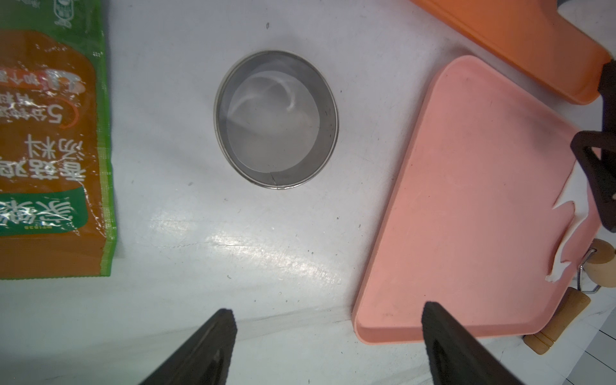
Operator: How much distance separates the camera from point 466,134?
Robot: Maybe 21.2 centimetres.
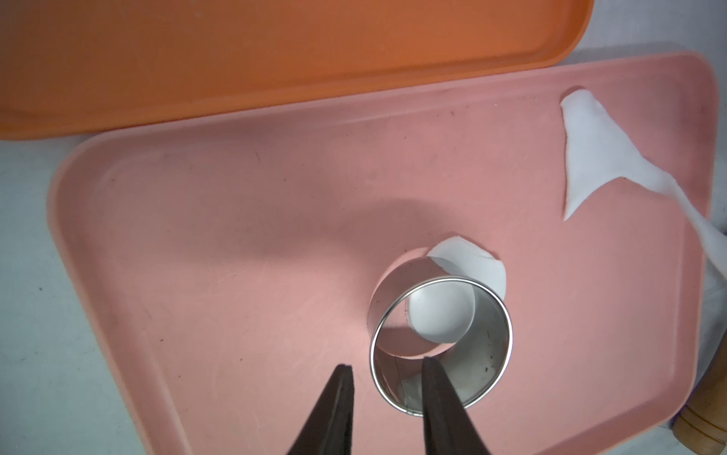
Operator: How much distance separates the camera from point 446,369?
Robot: Maybe 15.2 centimetres.
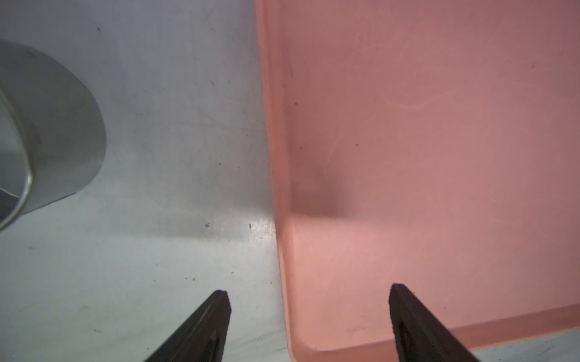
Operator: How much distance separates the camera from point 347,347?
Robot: Maybe 15.8 centimetres.
